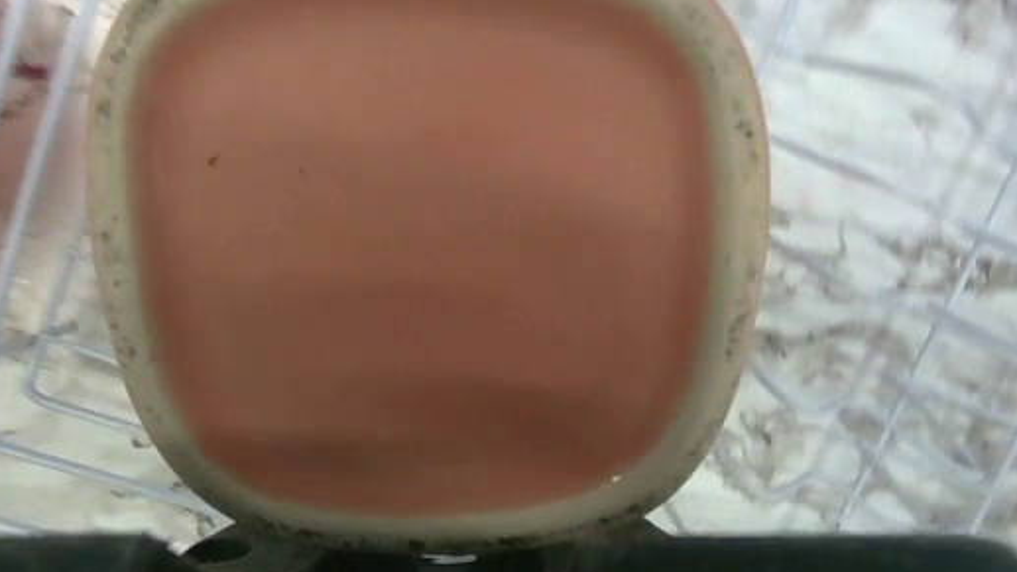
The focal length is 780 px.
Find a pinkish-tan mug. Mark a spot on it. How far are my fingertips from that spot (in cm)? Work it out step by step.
Where the fingertips would meet: at (461, 405), depth ≈ 14.9 cm
Pinkish-tan mug: at (429, 140), depth ≈ 6.2 cm
Ahead = object depth - fingertip depth = 6.2 - 14.9 = -8.7 cm
Right of the fingertips ≈ 0.1 cm
Down from the fingertips ≈ -3.3 cm
Straight-line distance = √(ahead² + right² + down²) = √((-8.7)² + 0.1² + (-3.3)²) = 9.3 cm
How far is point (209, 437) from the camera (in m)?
0.071
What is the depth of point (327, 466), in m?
0.073
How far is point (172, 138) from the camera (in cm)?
6.2
